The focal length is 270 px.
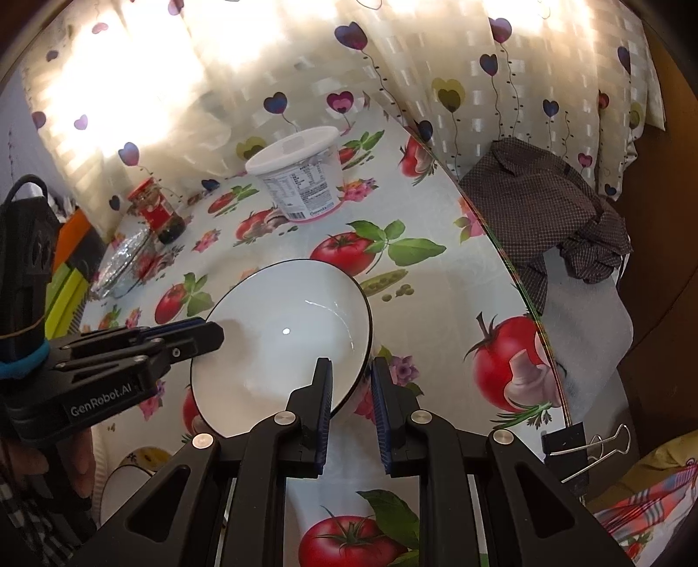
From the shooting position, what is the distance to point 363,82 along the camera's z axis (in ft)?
1.280

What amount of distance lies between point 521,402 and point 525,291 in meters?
0.089

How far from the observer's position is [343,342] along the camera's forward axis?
0.508 ft

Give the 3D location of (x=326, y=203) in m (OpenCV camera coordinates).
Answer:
(-0.026, -0.110, 0.304)

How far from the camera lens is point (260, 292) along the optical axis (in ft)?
0.584

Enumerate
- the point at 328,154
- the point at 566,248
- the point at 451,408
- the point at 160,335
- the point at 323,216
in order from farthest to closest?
the point at 566,248
the point at 323,216
the point at 328,154
the point at 451,408
the point at 160,335

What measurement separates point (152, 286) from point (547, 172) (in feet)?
2.489

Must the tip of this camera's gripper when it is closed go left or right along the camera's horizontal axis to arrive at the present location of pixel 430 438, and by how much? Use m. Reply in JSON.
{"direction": "right", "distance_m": 0.023}

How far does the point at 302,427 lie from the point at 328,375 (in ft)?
0.107

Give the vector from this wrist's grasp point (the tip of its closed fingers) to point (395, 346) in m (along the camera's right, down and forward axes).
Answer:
(0.032, -0.001, 0.057)

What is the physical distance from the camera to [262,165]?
9.92 inches

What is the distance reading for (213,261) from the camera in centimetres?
33.4

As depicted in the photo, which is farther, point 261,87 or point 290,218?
point 261,87

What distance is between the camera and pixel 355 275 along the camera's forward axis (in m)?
0.239

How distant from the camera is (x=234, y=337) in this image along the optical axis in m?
0.171

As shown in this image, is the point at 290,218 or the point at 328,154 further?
the point at 290,218

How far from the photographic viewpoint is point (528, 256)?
376 mm

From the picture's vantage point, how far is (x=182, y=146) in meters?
0.432

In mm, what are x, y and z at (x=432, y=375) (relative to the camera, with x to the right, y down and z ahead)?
(56, 52, 165)

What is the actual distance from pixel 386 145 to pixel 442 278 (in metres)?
0.248

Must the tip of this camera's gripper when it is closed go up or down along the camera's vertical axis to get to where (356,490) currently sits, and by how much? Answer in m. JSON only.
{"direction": "down", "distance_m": 0.081}

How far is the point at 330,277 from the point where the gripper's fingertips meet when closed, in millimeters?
61

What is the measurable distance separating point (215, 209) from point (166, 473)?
1.682 ft

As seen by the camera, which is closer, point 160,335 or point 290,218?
point 160,335

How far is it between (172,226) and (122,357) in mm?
442

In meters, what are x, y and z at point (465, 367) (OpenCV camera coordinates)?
(0.077, 0.047, 0.161)

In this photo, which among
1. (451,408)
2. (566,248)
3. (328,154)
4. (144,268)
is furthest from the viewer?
(144,268)
